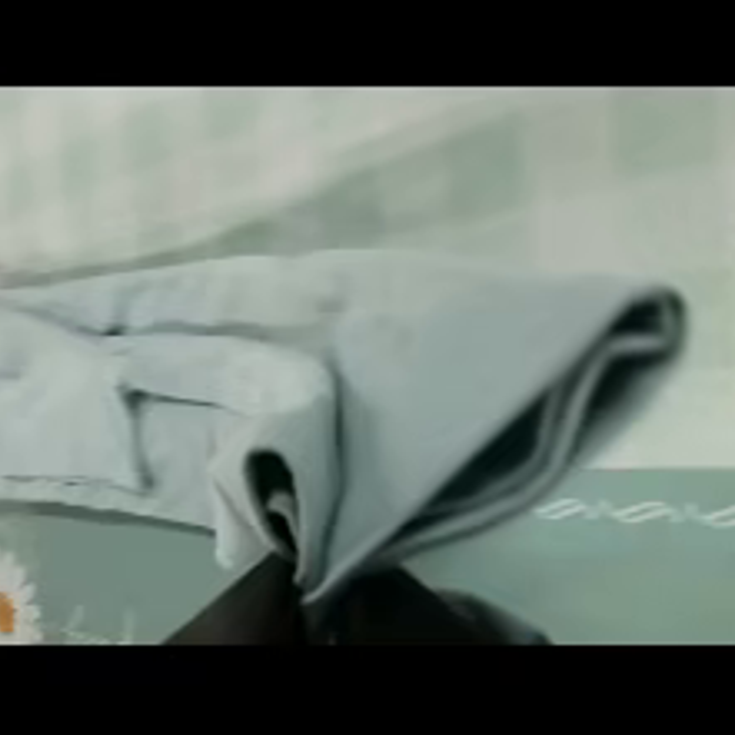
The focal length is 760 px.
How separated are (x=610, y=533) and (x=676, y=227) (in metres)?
0.129

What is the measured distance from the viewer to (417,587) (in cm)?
15.4

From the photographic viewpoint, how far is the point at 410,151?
0.377 meters

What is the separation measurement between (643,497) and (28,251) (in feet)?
1.551

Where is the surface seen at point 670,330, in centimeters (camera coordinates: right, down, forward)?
(12.0, -1.4, 31.4)

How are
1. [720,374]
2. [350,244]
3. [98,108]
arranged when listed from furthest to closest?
[98,108] → [350,244] → [720,374]

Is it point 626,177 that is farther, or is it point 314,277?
point 314,277

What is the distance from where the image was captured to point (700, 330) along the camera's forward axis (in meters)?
0.309

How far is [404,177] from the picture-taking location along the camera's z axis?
380mm

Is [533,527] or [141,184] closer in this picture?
[533,527]

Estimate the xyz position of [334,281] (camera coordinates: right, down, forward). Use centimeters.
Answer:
(-1.8, -4.6, 40.5)

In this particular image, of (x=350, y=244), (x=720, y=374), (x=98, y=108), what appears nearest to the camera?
(x=720, y=374)

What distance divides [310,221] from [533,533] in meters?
0.199

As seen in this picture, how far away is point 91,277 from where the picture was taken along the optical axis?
52.8cm

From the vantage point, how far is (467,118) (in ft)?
1.178

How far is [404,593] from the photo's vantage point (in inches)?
6.01

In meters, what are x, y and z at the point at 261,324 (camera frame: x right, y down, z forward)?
(-0.060, -0.024, 0.429)

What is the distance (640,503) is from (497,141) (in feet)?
0.558

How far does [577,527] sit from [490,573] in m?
0.051

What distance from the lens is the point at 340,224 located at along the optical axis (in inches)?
15.89

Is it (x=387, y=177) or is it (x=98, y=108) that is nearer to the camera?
(x=387, y=177)

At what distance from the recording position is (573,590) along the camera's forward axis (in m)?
0.344

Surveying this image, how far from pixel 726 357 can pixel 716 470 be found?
0.146 ft
